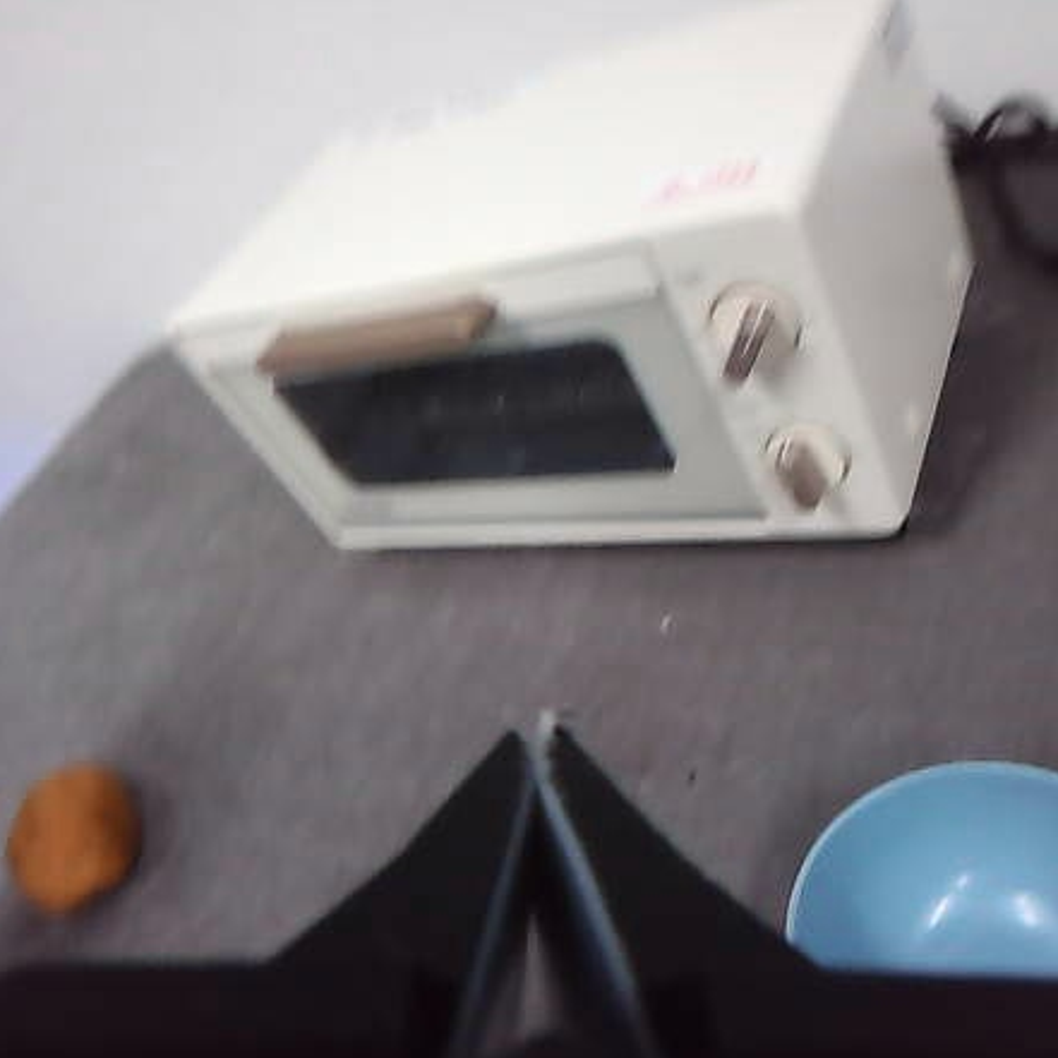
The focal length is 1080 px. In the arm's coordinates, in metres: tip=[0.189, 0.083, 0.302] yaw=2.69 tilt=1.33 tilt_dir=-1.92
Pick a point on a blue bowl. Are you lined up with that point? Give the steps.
Blue bowl: at (994, 886)
Spot straight below the gripper: below the image
Error right in the image ≈ 0.063 m
Error up in the image ≈ 0.144 m
Image right, in the arm's axes = (cos(yaw), sin(yaw)) = (cos(2.69), sin(2.69)) = (-0.900, 0.436)
Image up, in the arm's axes = (-sin(yaw), cos(yaw)) = (-0.436, -0.900)
Move = error right × image right + error up × image up = 0.063 × (-0.900, 0.436) + 0.144 × (-0.436, -0.900) = (-0.119, -0.102) m
Goal = tip + move = (0.189, 0.083) + (-0.119, -0.102) = (0.070, -0.019) m
Distance to move = √((-0.119)² + (-0.102)²) = 0.157 m
Lined up (within 0.02 m)? 0.157 ≥ 0.02, so no
